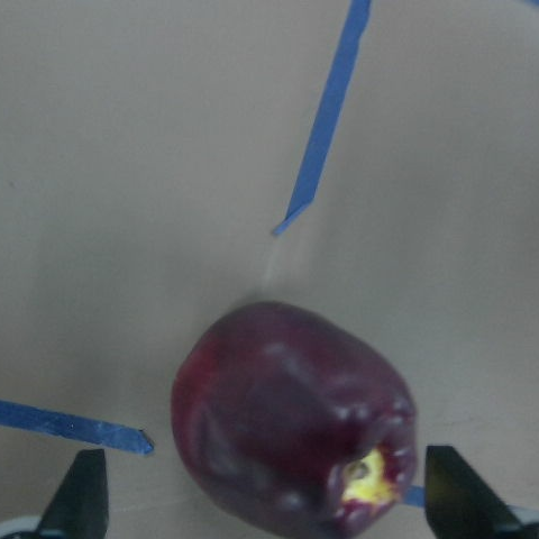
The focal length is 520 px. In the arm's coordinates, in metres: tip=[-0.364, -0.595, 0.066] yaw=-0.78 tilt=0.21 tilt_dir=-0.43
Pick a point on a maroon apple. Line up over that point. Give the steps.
Maroon apple: at (292, 387)
Going straight down, the gripper lands at: (245, 434)
Gap right in the image ≈ 0.018 m
Gap up in the image ≈ 0.015 m
Image right, in the arm's axes = (cos(yaw), sin(yaw)) = (cos(-0.78), sin(-0.78)) = (0.711, -0.703)
Image up, in the arm's axes = (-sin(yaw), cos(yaw)) = (0.703, 0.711)
Move = gap right * image right + gap up * image up = 0.018 * (0.711, -0.703) + 0.015 * (0.703, 0.711) = (0.023, -0.002) m
Target = tip + move = (-0.364, -0.595) + (0.023, -0.002) = (-0.341, -0.597) m
Length of the move = sqrt(0.023^2 + (-0.002)^2) = 0.023 m
Lined up before the move (within 0.02 m)? 0.023 >= 0.02, so no
